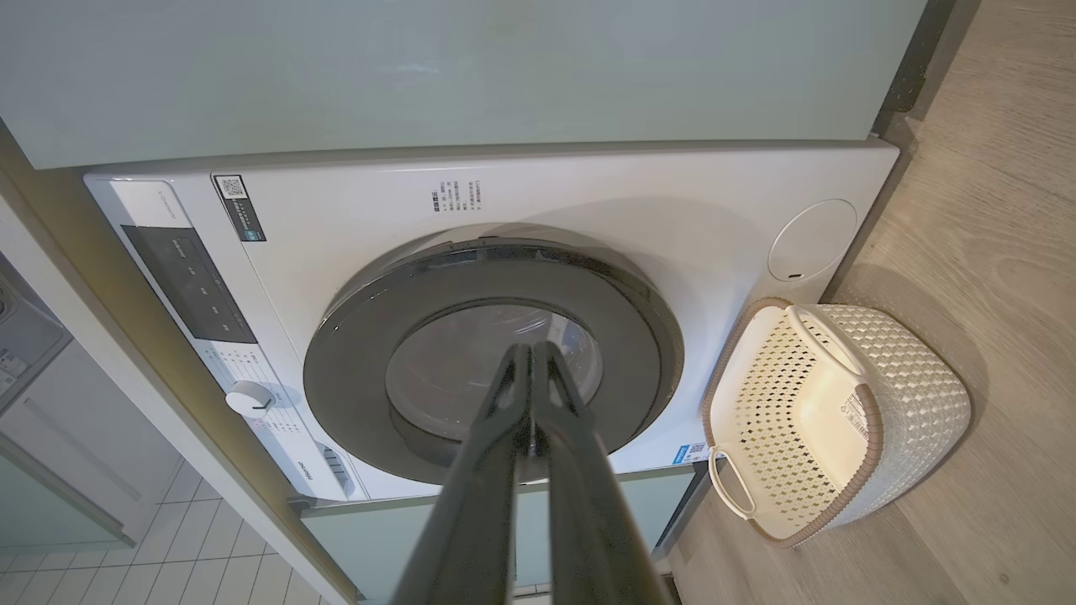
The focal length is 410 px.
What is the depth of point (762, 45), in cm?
32.8
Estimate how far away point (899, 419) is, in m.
0.348
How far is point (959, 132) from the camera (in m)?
0.381
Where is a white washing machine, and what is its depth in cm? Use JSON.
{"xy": [353, 271], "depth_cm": 39.9}
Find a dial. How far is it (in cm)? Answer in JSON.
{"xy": [248, 397], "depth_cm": 47.9}
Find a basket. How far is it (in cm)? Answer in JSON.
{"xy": [838, 408], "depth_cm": 54.3}
